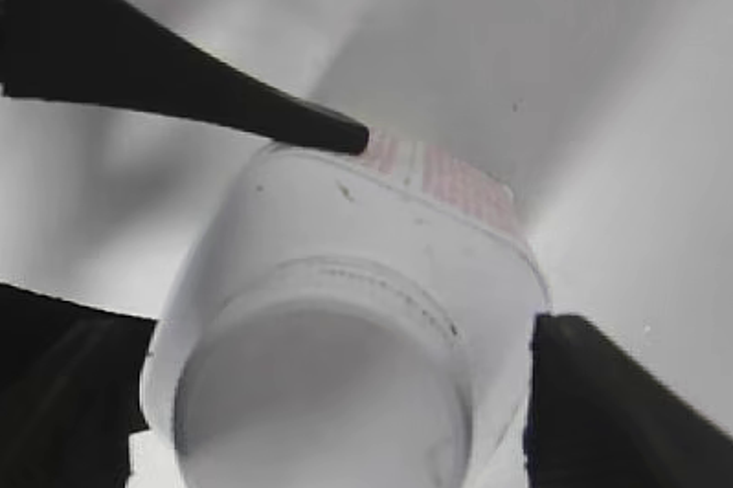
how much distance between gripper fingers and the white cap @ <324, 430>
About 0.6 centimetres from the white cap @ <324, 430>.
